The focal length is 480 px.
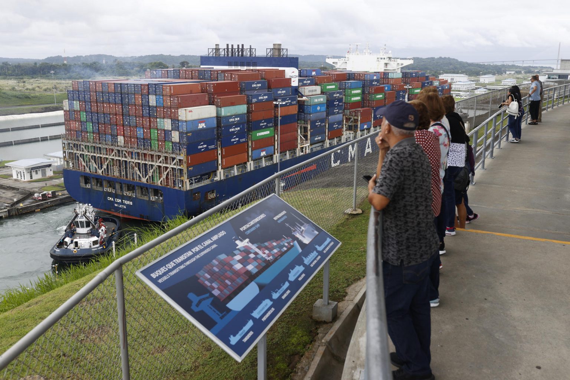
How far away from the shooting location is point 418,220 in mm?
2762

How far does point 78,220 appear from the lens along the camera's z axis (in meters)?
24.8

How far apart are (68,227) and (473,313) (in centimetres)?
2531

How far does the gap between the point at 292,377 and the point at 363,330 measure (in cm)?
73

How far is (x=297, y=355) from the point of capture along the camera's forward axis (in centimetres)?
412

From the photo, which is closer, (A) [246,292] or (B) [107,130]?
(A) [246,292]

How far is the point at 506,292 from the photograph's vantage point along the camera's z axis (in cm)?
454

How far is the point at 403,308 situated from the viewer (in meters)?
2.86

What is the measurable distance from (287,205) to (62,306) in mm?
2042

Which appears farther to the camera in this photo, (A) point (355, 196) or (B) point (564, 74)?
(B) point (564, 74)

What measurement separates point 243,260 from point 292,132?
1223 inches

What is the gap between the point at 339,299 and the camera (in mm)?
4922

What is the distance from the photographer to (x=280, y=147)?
32938mm

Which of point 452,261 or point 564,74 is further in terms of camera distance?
point 564,74

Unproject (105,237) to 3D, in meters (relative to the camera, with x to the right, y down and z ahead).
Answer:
(-9.49, 2.50, 25.52)

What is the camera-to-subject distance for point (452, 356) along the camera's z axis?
3.50 m

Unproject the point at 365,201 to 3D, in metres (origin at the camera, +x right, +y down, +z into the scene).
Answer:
(1.42, 0.20, 8.53)

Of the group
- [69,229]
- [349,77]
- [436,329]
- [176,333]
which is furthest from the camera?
[349,77]

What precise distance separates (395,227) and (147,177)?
25959mm

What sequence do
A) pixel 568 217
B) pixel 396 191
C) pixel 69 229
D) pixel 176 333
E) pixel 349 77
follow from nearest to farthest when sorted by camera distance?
pixel 396 191, pixel 176 333, pixel 568 217, pixel 69 229, pixel 349 77

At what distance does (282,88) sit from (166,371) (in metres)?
31.3

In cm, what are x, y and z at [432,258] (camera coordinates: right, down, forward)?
(91, 42, 298)

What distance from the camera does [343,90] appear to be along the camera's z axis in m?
40.4
